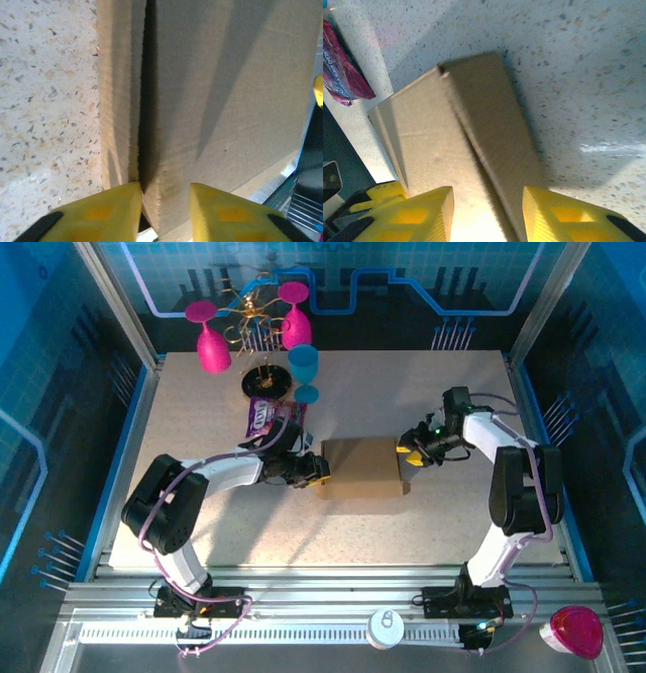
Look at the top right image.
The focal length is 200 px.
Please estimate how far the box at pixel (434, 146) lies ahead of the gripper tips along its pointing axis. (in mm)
Roughly 49mm

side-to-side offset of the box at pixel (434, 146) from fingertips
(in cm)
Left by 3.7cm

